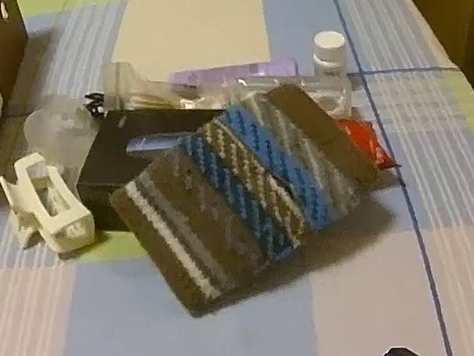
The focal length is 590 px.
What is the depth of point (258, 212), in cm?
32.5
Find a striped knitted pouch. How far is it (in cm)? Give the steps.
Position in the image: (263, 176)
Endpoints: (151, 257), (335, 125)
Span in pixels = sqrt((335 - 151)^2 + (257 - 125)^2) = 226 px
Actual span ≈ 13.6 cm
Distance = focal length * actual span / span in pixels = 590 * 13.6 / 226 = 35.5 cm
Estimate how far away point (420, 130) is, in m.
0.42
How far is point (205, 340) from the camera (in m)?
0.33
